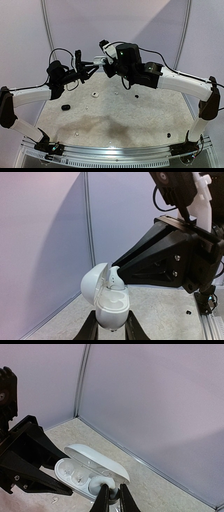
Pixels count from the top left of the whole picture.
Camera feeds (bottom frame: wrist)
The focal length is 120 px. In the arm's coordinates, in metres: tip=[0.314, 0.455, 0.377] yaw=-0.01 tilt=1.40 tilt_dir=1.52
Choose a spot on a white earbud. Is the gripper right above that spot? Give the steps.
White earbud: pixel (101, 482)
Going straight down, the gripper lands at: (113, 488)
Error right in the picture ≈ -0.011 m
Error up in the picture ≈ 0.001 m
Picture right, in the arm's axes = (cos(yaw), sin(yaw)) = (cos(-0.01), sin(-0.01)) = (1.000, -0.010)
Picture up, in the arm's axes = (-sin(yaw), cos(yaw)) = (0.010, 1.000)
Move = error right × picture right + error up × picture up = -0.011 × (1.000, -0.010) + 0.001 × (0.010, 1.000) = (-0.011, 0.001) m
New position = tip + move = (0.314, 0.455) + (-0.011, 0.001) = (0.303, 0.456) m
Distance to move = √((-0.011)² + 0.001²) = 0.011 m
Lined up (within 0.02 m)? 0.011 < 0.02, so yes
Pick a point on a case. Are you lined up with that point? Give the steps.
Case: pixel (75, 473)
Going straight down, the gripper lands at: (113, 488)
Error right in the picture ≈ -0.034 m
Error up in the picture ≈ 0.009 m
Picture right, in the arm's axes = (cos(yaw), sin(yaw)) = (cos(-0.01), sin(-0.01)) = (1.000, -0.010)
Picture up, in the arm's axes = (-sin(yaw), cos(yaw)) = (0.010, 1.000)
Move = error right × picture right + error up × picture up = -0.034 × (1.000, -0.010) + 0.009 × (0.010, 1.000) = (-0.034, 0.009) m
New position = tip + move = (0.314, 0.455) + (-0.034, 0.009) = (0.280, 0.464) m
Distance to move = √((-0.034)² + 0.009²) = 0.035 m
Lined up (within 0.02 m)? 0.035 ≥ 0.02, so no
